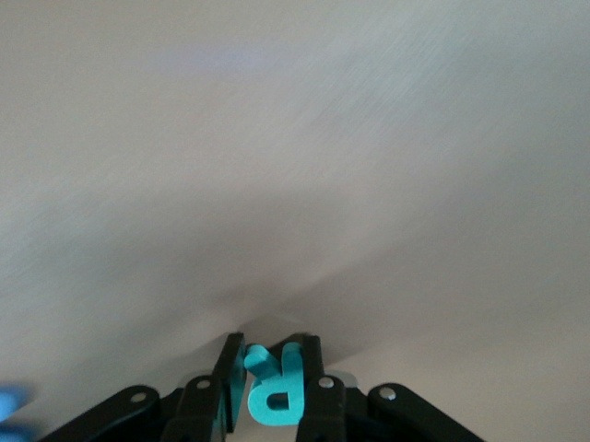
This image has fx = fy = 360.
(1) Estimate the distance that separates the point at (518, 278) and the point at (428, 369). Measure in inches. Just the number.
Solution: 2.4
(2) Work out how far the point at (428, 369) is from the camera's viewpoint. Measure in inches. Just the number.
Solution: 6.7
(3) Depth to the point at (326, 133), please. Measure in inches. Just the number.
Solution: 5.9
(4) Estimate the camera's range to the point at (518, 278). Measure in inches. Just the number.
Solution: 6.6
